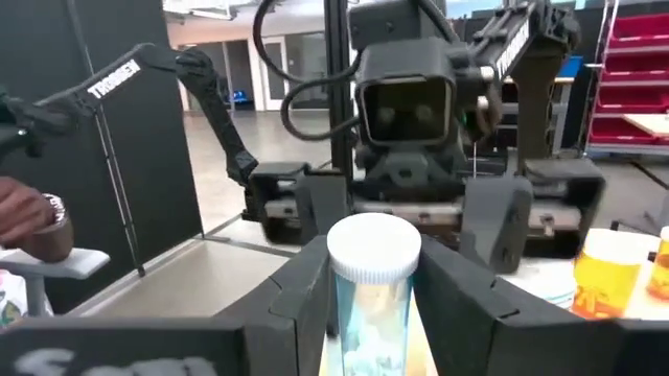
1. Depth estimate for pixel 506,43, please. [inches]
~13.1 inches
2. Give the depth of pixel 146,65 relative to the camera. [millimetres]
~640 millimetres
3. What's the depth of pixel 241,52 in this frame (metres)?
~5.069 metres
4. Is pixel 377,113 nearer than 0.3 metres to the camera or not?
Yes
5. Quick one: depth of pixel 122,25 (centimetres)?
~183.9 centimetres
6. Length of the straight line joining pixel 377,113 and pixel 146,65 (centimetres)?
~62.9 centimetres
